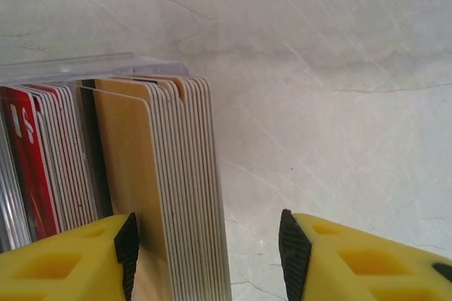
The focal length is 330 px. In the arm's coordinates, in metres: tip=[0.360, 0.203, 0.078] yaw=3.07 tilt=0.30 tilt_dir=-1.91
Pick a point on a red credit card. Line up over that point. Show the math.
Red credit card: at (17, 102)
Going straight down, the gripper lands at: (208, 231)
Gap right in the picture: about -0.055 m
Gap up in the picture: about 0.036 m
Picture right, in the arm's axes = (cos(yaw), sin(yaw)) = (cos(3.07), sin(3.07)) = (-0.997, 0.072)
Picture up, in the arm's axes = (-sin(yaw), cos(yaw)) = (-0.072, -0.997)
Move = gap right * picture right + gap up * picture up = -0.055 * (-0.997, 0.072) + 0.036 * (-0.072, -0.997) = (0.052, -0.040) m
Target = tip + move = (0.360, 0.203) + (0.052, -0.040) = (0.412, 0.163) m
Distance to move = sqrt(0.052^2 + (-0.040)^2) = 0.066 m
Lined up before moving (within 0.02 m)? 0.066 >= 0.02, so no
